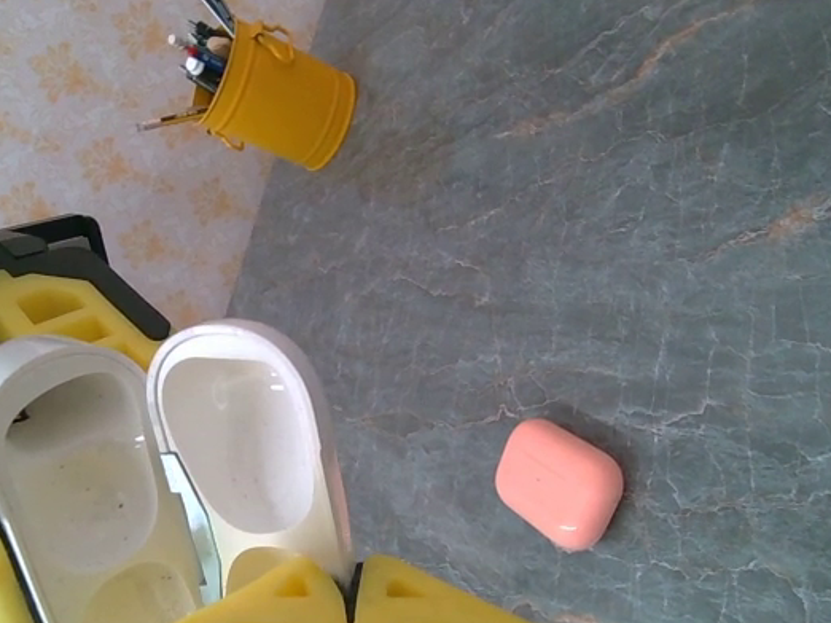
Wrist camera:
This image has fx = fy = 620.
(1) If the camera turned toward the white plastic charging case at pixel (83, 446) and badly overshot, from which edge of the view would the white plastic charging case at pixel (83, 446) leave, left or right?
Solution: right
(2) To drag the pink case at pixel (557, 480) away from the centre of the photo, which way should it be pulled, left or right?
Solution: right
